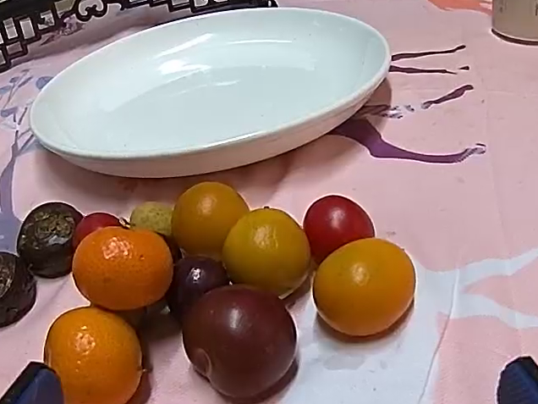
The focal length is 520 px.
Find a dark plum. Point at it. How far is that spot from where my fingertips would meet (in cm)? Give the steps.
Where the fingertips would meet: at (288, 359), depth ~ 12.9 cm
Dark plum: at (239, 341), depth ~ 16.8 cm
Ahead = object depth - fingertip depth = 16.8 - 12.9 = 3.9 cm
Right of the fingertips ~ -1.6 cm
Down from the fingertips ~ 0.5 cm
Distance = sqrt(ahead**2 + right**2 + down**2) = sqrt(3.9**2 + (-1.6)**2 + 0.5**2) = 4.2 cm
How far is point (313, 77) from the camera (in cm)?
37.9
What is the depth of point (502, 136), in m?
0.295
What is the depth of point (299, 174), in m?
0.290
